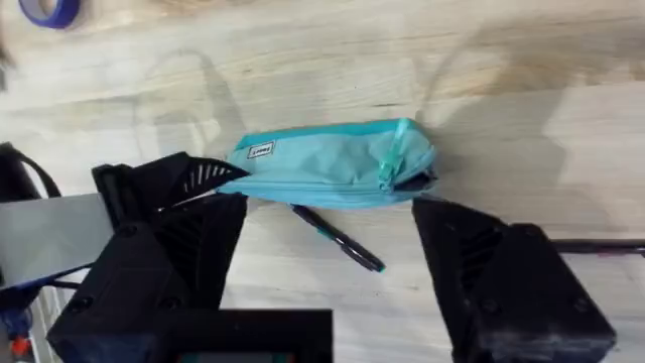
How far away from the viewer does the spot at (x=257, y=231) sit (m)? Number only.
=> 0.489
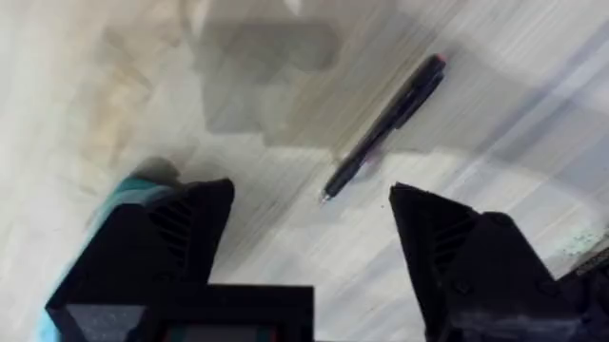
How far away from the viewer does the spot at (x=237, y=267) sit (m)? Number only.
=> 0.336
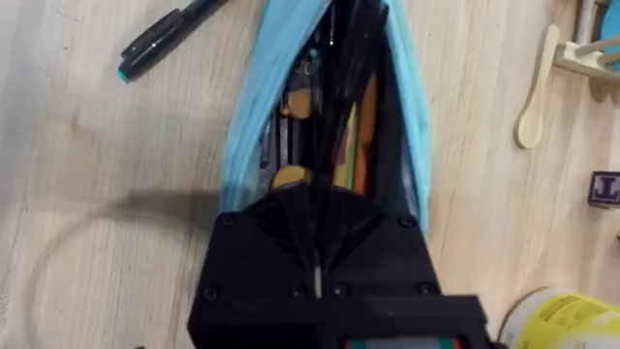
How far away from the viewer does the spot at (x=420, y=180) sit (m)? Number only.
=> 0.194
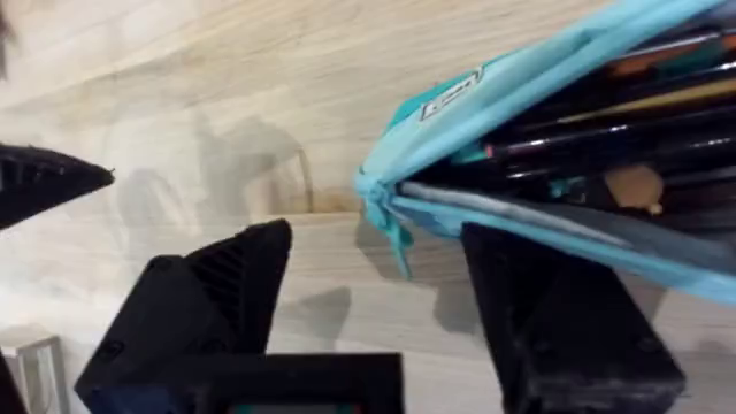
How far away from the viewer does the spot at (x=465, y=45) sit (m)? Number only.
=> 0.235
